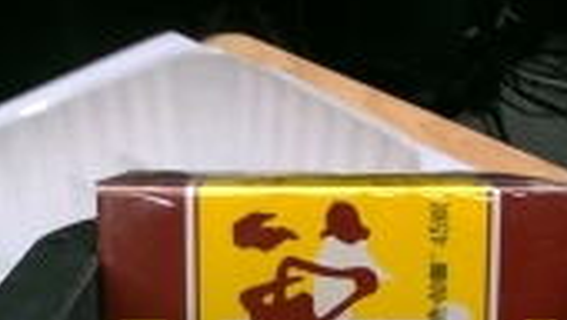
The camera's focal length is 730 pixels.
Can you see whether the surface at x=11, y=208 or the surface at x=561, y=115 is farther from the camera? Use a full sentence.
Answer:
When the surface at x=11, y=208 and the surface at x=561, y=115 are compared by camera distance, the farther is the surface at x=561, y=115.
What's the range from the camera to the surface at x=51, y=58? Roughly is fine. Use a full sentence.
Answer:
The distance between the lens and the surface at x=51, y=58 is 5 ft.
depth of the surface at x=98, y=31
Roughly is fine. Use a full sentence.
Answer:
The surface at x=98, y=31 has a depth from the camera of 5 ft.
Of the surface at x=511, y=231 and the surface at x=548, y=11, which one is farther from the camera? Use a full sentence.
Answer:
Given the surface at x=548, y=11 and the surface at x=511, y=231, the farther one from the lens is the surface at x=548, y=11.
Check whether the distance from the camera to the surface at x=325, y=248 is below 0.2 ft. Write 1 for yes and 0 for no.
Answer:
0
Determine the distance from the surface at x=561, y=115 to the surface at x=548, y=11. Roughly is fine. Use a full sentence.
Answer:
The distance from the surface at x=561, y=115 to the surface at x=548, y=11 is 1 ft.
